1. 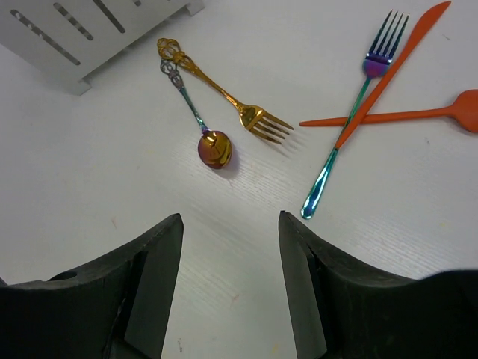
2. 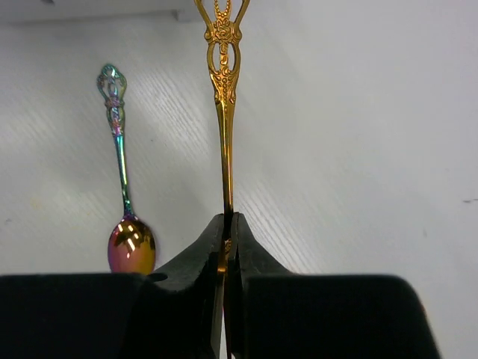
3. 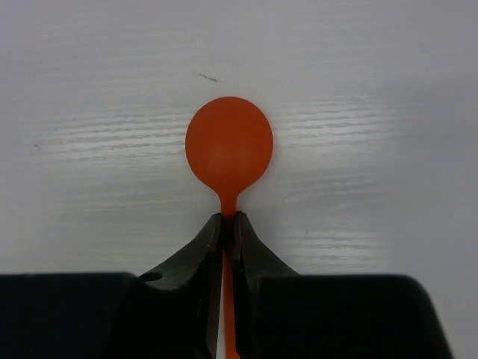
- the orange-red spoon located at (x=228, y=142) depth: 13.0 centimetres
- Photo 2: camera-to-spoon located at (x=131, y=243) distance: 21.3 centimetres
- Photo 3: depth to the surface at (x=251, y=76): 13.8 centimetres
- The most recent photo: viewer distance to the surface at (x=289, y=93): 13.8 centimetres
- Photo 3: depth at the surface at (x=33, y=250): 15.7 centimetres
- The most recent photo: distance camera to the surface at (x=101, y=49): 13.8 centimetres
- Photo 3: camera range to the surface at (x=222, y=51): 13.6 centimetres
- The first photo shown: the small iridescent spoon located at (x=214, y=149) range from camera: 28.7 centimetres
